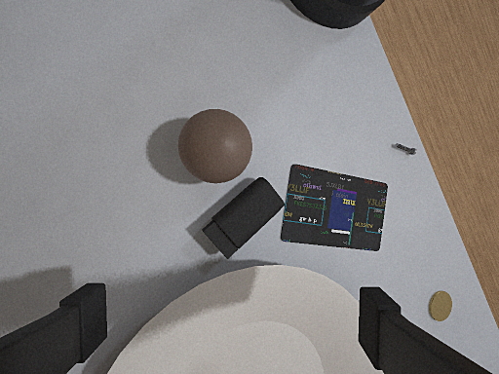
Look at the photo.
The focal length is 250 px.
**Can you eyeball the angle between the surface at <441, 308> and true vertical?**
Around 90 degrees.

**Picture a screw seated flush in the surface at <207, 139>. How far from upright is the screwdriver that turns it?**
Around 22 degrees.

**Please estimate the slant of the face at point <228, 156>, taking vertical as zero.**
Around 67 degrees.

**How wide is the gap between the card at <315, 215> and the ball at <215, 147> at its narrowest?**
Around 39 mm.

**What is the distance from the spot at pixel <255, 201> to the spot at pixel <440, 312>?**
Around 199 mm.

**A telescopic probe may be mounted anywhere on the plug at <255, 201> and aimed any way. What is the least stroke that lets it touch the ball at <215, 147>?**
Around 12 mm.

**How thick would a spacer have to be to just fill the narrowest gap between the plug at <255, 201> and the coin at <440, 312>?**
Around 166 mm.

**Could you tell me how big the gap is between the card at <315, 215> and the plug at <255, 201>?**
Around 7 mm.

